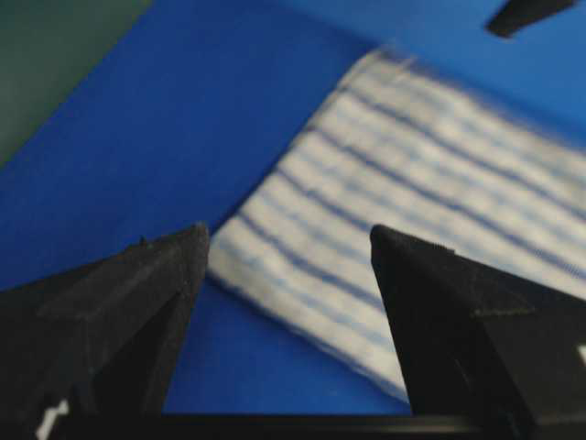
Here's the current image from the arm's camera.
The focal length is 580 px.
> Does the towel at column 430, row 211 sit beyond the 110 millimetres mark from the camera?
yes
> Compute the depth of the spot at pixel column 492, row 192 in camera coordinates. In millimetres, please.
240 millimetres
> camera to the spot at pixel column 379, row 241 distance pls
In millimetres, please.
153 millimetres
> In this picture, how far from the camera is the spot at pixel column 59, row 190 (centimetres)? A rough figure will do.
24 centimetres
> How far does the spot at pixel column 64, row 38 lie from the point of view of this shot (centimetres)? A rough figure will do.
28 centimetres
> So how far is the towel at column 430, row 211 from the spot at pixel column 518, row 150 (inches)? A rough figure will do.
2 inches
